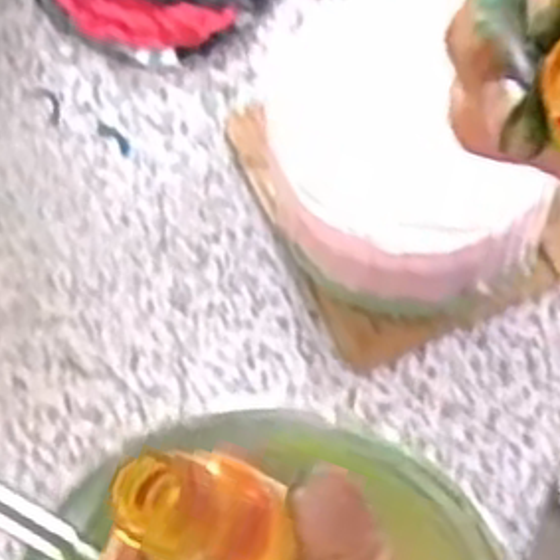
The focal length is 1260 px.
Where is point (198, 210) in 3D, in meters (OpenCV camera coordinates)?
(-0.048, -0.041, 0.740)

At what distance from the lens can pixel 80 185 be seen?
75.1 cm

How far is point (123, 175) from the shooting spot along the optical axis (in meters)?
0.751

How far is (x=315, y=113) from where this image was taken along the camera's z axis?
63.9 cm

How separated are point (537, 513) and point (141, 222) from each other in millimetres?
276

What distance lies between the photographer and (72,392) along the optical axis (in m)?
0.713

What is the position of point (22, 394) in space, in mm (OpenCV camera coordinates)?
(-147, 65, 713)

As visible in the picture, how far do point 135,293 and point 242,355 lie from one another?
0.238ft

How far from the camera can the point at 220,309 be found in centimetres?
72.4

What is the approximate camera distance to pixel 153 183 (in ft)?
2.450

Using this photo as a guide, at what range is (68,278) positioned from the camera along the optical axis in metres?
0.733

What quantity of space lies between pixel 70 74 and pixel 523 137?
611 mm

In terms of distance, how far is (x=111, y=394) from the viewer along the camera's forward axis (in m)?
0.712

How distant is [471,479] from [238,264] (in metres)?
0.178

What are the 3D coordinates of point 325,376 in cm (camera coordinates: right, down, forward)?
(2.5, 5.4, 70.5)

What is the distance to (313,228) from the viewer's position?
66.1cm
